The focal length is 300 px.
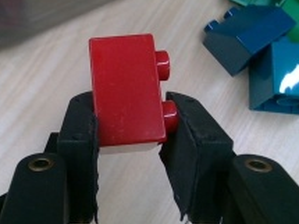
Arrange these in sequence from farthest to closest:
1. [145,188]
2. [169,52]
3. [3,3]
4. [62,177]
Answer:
[169,52]
[145,188]
[3,3]
[62,177]

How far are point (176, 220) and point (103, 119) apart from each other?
0.103m

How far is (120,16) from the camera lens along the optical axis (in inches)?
7.95

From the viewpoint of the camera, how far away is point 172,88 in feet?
0.627

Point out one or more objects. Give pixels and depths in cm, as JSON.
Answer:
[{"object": "glossy red plastic building brick", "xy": [128, 90], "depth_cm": 9.2}]

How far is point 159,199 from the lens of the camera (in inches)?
6.79

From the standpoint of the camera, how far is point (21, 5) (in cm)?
15.8

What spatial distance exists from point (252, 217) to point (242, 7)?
176 mm

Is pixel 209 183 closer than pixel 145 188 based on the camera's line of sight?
Yes

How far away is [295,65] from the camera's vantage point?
0.539 ft

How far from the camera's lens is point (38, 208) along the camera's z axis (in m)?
0.056

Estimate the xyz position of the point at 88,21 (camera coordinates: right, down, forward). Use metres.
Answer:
(-0.042, -0.061, 0.200)

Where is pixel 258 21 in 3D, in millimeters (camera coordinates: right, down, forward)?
(58, -49, 170)

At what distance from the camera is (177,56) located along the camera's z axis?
0.197m

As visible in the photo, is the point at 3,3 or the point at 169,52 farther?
the point at 169,52

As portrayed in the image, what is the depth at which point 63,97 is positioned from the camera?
0.184 metres

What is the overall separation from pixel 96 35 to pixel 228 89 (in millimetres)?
91

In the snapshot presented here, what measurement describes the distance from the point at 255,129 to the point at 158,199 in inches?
2.76
